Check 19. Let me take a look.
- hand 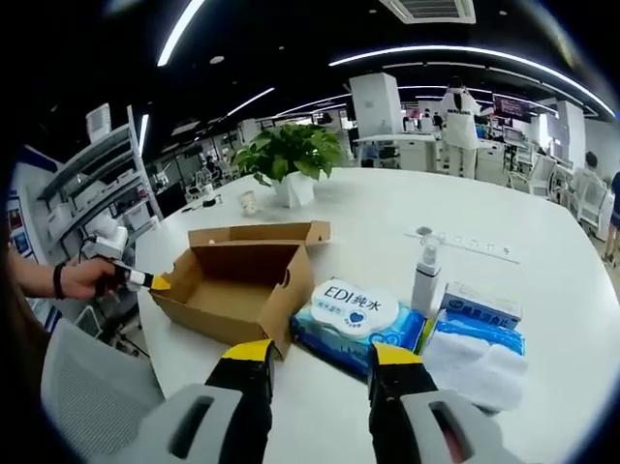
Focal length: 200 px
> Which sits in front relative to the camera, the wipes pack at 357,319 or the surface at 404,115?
the wipes pack at 357,319
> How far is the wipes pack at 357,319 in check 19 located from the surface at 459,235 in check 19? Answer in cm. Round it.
36 cm
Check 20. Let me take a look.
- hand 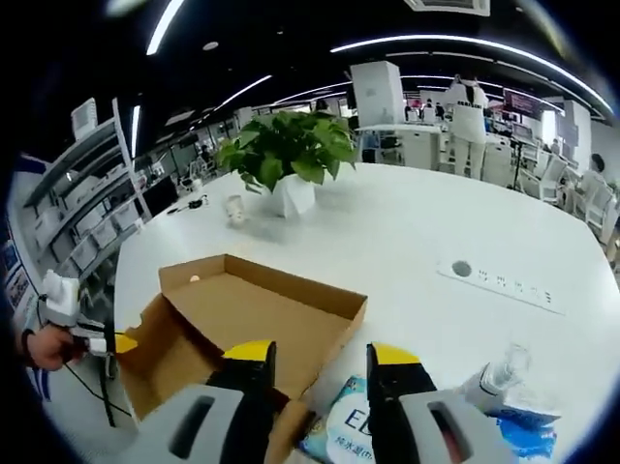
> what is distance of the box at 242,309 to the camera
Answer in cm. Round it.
26 cm
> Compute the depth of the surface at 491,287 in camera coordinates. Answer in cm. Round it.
26 cm
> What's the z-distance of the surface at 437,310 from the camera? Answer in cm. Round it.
26 cm
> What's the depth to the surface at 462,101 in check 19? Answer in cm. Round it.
142 cm
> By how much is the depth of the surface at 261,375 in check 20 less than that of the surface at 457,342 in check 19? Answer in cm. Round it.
8 cm
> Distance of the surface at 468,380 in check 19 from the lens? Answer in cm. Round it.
12 cm
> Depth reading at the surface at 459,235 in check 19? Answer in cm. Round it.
40 cm
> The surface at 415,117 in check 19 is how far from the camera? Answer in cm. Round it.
440 cm
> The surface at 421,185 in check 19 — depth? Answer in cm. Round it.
71 cm
